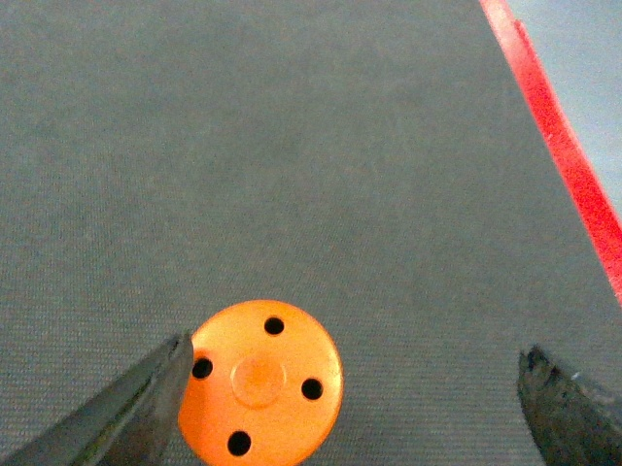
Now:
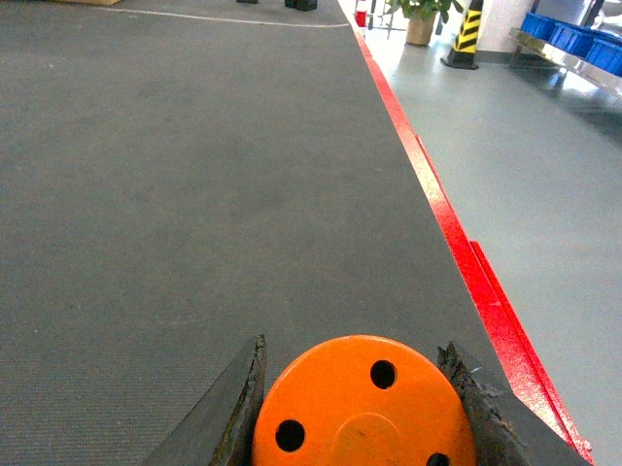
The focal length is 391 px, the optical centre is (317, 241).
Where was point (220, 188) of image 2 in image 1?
[190, 115]
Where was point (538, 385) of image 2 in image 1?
out of view
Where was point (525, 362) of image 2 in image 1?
out of view
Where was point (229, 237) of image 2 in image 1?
[201, 224]
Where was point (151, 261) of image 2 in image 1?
[44, 282]
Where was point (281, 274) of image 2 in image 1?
hidden
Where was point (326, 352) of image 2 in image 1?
moved
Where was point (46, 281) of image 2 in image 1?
out of view
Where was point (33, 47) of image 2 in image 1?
out of view
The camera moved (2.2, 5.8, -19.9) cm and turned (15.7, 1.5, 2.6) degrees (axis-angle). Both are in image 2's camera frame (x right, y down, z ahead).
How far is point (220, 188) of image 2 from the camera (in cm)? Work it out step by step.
In image 1: (190, 115)
Lens distortion: small
With the camera's turn undone = (190, 115) rotated by (-15.7, -1.5, -2.6) degrees = (182, 231)
Parallax in y = 231 − 188 = 43 px
Pixels from centre = 231 − 241 = -10 px
Depth = (focal length × move down − pixels from centre × move ahead) / parallax = (391 × 5.8 − (-10) × (-19.9)) / 43 = (2267.8 − 199) / 43 = 2068.8 / 43 = 48.1 cm
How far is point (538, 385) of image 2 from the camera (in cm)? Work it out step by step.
In image 1: out of view, so can't triangulate
Estimated depth ≈ 31.4 cm
